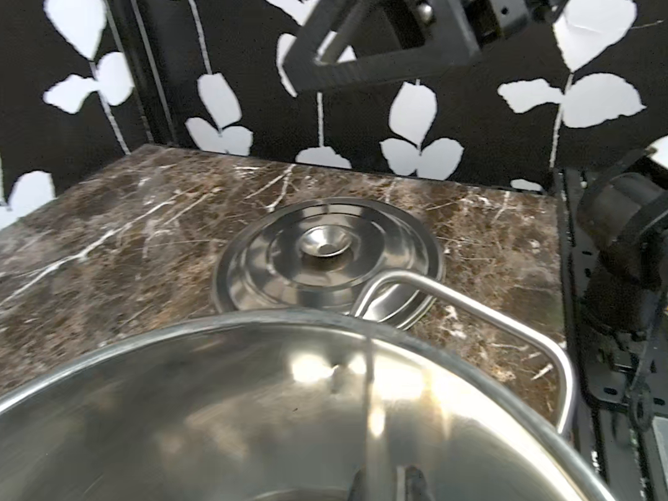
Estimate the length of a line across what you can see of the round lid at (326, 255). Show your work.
Actual size ≈ 25.9 cm
Endpoints: (222, 255), (441, 255)
Size in pixels = 441 - 222 = 219 px
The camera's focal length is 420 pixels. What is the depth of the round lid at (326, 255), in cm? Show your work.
Depth = focal length · actual size / size in pixels = 420 · 25.9 / 219 = 49.7 cm
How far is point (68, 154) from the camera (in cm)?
65.4
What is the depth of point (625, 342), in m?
0.37
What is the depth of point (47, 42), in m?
0.60
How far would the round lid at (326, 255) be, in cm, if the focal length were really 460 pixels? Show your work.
Depth = focal length · actual size / size in pixels = 460 · 25.9 / 219 = 54.4 cm
